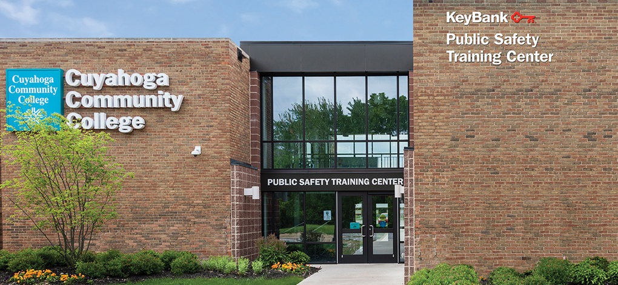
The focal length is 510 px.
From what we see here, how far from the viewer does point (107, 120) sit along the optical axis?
13336 millimetres

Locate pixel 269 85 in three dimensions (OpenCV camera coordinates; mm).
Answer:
(-1243, -1831, 16094)

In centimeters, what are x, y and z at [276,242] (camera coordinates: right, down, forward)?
(-89, 277, 1391)

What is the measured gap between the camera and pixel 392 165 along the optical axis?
1585cm

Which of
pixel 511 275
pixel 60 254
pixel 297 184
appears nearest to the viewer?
pixel 511 275

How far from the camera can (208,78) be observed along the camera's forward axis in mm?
13492

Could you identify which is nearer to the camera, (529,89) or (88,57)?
(529,89)

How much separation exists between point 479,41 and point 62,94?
10580 mm

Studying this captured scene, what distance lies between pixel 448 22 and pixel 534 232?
4901 millimetres

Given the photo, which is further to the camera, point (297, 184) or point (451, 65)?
point (297, 184)

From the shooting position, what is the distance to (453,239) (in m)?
10.9

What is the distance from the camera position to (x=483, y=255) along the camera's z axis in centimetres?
1081

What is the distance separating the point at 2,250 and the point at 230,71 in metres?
7.38

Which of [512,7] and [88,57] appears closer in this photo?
[512,7]

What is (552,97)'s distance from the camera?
36.1ft

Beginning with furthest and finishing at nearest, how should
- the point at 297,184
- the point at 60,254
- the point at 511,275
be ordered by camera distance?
the point at 297,184 → the point at 60,254 → the point at 511,275

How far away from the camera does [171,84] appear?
44.3ft

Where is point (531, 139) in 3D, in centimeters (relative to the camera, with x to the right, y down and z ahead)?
(483, -7, 1098)

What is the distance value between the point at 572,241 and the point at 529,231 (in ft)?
3.05

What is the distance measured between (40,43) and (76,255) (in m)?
5.73

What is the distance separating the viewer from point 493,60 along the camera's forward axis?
36.4 ft

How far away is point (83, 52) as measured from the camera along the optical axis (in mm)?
13508

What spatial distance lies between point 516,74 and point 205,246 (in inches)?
339
